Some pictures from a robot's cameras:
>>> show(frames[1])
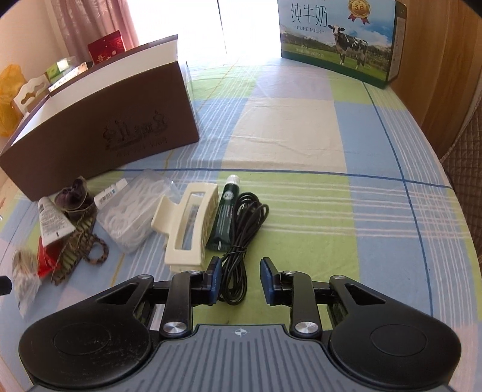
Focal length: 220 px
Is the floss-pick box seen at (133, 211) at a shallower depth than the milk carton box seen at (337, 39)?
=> Yes.
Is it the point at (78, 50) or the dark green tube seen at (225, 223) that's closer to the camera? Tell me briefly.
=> The dark green tube seen at (225, 223), I think.
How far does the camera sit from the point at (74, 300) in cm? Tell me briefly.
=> The depth is 17.8 centimeters.
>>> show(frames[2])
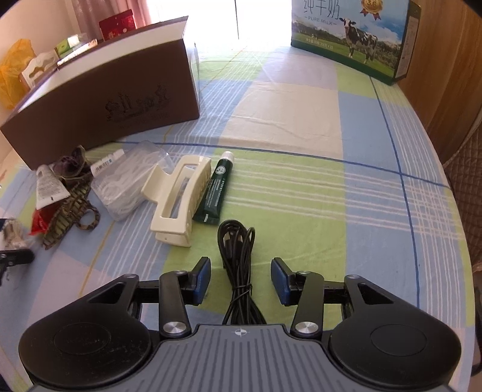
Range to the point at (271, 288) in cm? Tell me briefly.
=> I'd estimate 16.6 centimeters.
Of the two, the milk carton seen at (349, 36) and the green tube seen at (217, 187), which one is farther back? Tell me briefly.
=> The milk carton, by depth.
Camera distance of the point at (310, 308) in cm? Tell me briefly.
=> The depth is 6.8 centimeters.
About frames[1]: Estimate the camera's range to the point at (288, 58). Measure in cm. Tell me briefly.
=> That's 46.7 centimeters.
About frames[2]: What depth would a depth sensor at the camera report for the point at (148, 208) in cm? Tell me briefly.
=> I'd estimate 21.8 centimeters.
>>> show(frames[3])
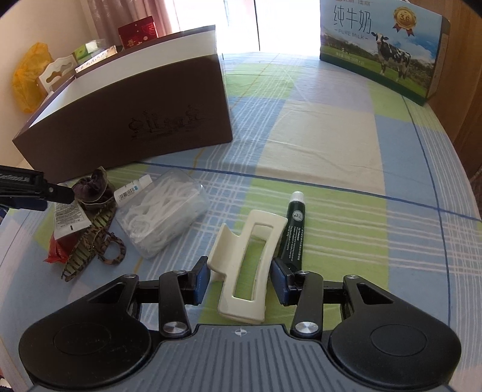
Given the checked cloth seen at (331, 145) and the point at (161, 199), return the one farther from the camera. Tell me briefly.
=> I'd go with the checked cloth seen at (331, 145).
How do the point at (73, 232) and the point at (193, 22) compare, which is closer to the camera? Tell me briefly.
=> The point at (73, 232) is nearer the lens.
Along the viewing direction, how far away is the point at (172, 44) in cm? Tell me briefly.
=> Its depth is about 34.5 centimeters.
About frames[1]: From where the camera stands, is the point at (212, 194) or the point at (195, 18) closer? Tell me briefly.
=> The point at (212, 194) is nearer.
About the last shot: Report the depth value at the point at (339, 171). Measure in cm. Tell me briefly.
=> Depth: 23.2 centimeters.
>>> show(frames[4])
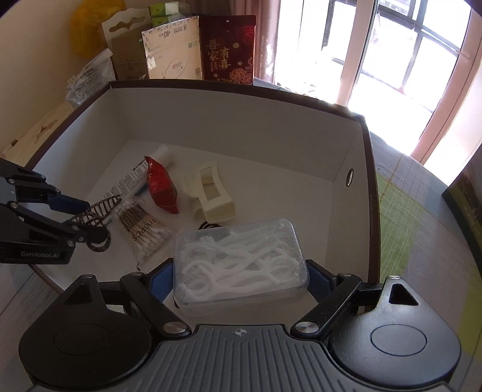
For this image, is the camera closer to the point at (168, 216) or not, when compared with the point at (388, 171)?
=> Yes.
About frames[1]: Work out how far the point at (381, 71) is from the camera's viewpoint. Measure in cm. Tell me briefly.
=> Roughly 32.2 centimeters.
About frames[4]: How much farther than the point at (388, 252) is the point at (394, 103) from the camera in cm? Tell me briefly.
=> Around 83.3 centimeters deeper.
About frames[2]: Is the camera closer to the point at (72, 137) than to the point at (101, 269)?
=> No.
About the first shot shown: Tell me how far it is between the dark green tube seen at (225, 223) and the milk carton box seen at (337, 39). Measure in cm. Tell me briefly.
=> Straight line: 44.8 centimeters.
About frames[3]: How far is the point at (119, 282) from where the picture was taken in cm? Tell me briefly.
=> It's 8.0 centimeters away.
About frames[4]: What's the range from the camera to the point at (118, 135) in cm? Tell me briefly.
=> Roughly 31.8 centimeters.
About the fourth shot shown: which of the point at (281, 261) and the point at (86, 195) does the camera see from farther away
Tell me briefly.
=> It would be the point at (86, 195).
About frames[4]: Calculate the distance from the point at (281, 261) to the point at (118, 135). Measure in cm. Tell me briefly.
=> The distance is about 33.2 centimeters.
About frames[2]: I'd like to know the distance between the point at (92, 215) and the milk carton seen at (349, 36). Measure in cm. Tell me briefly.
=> About 55.1 centimeters.
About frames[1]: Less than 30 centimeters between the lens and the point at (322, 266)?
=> Yes.
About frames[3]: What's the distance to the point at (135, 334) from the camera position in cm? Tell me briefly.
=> About 5.0 centimeters from the camera.
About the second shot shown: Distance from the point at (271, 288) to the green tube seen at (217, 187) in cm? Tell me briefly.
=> Around 10.4 centimeters, point to point.
